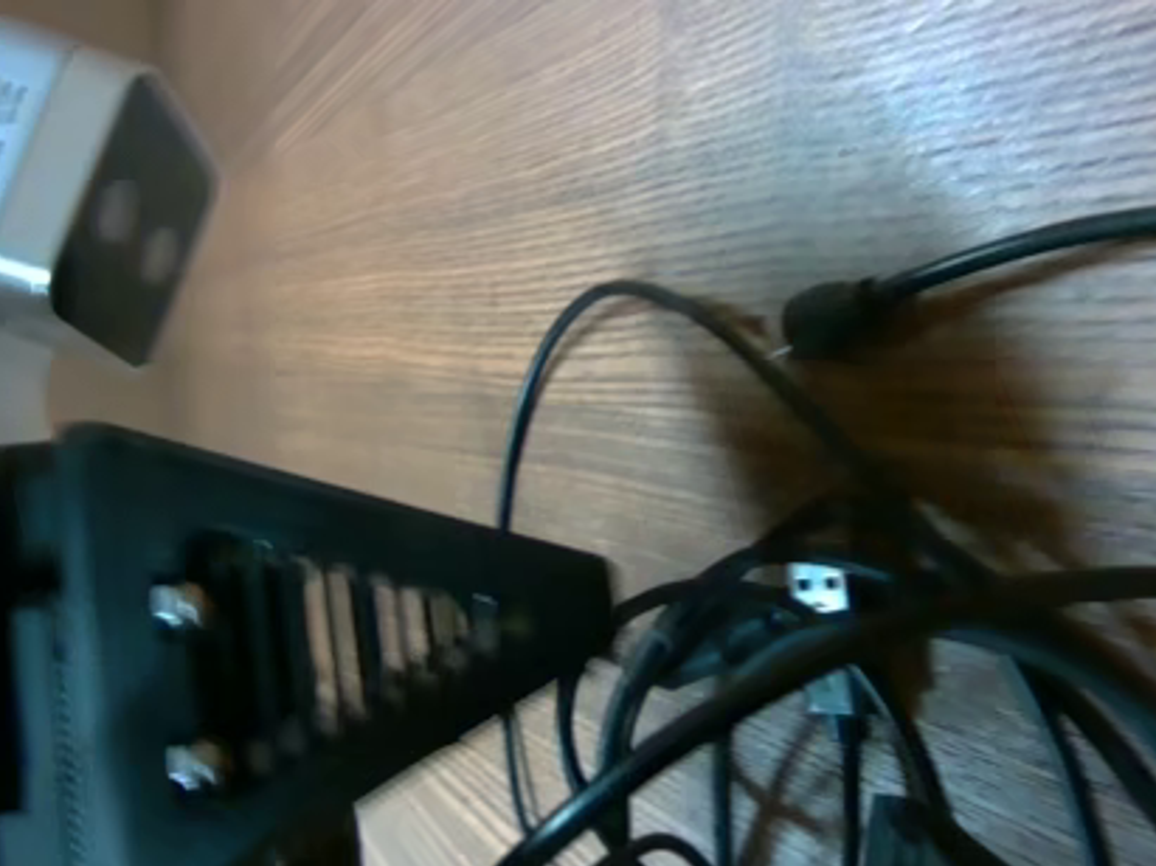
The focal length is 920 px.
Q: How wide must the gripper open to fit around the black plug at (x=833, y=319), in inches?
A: 0.5 inches
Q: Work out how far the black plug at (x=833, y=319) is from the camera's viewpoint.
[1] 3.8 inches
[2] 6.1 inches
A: [2]
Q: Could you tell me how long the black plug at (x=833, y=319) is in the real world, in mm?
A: 19 millimeters
